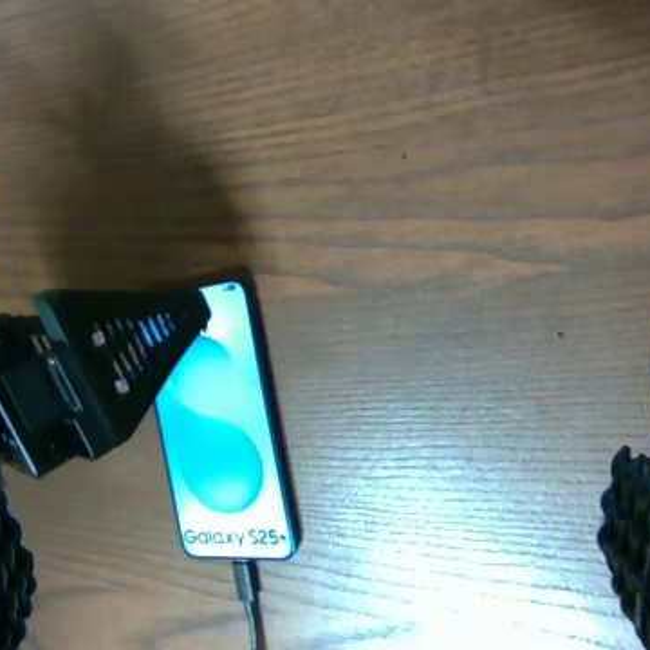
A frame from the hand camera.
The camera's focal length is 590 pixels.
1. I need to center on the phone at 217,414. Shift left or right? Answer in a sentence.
The phone at 217,414 is positioned to the gripper's left.
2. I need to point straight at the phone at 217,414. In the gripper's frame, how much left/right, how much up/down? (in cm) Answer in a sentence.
The in-plane displacement from the gripper axis to the phone at 217,414 amounts to 4 centimetres to the left and 11 centimetres down.
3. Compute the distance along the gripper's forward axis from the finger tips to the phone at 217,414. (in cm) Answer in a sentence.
For the fingertips to be even with the phone at 217,414, the arm must advance 21 centimetres.
